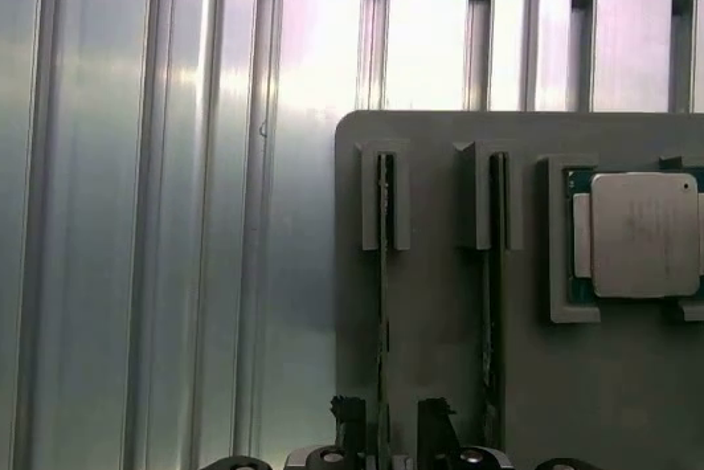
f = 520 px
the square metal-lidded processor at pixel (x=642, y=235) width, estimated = 3.7 cm
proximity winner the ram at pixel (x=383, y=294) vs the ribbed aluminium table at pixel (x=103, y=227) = The ram
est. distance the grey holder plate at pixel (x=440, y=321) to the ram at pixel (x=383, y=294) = 3.3 cm
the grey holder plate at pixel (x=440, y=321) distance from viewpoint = 18.6 cm
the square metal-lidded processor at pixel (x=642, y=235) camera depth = 17.6 cm
